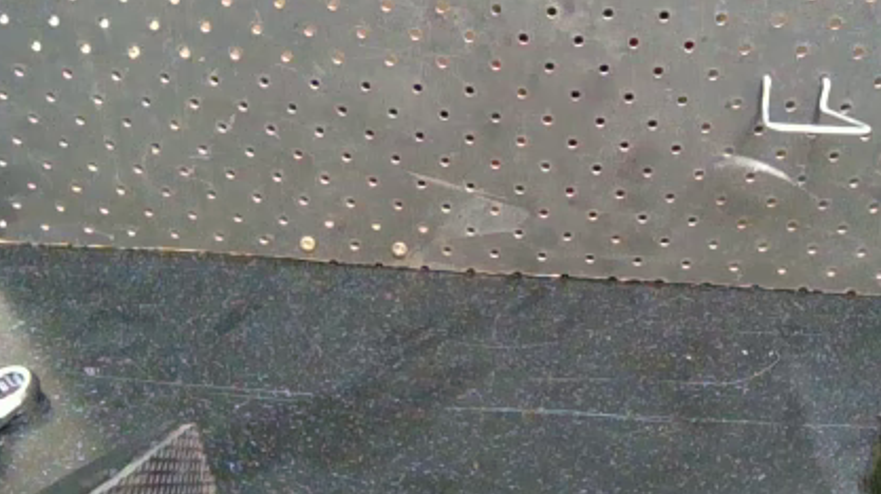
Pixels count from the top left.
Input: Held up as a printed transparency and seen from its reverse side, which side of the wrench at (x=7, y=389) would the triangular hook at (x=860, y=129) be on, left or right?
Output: left
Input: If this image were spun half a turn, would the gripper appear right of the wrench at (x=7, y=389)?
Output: no
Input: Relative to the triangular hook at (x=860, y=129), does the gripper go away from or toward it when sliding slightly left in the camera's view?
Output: away from
